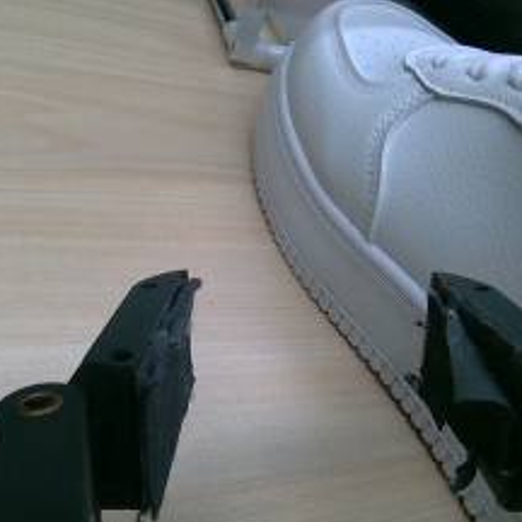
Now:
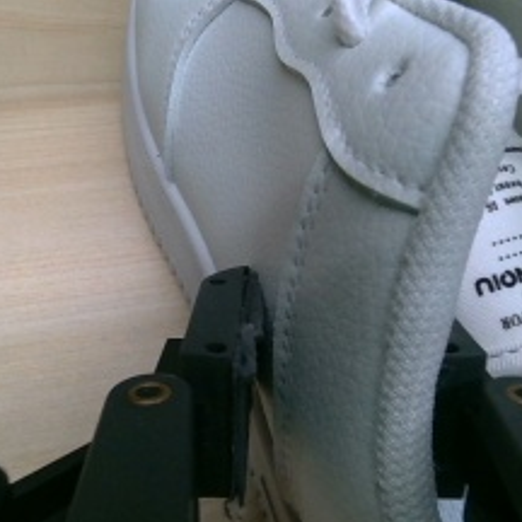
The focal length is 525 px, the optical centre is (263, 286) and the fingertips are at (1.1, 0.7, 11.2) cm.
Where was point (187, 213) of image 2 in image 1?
[395, 267]
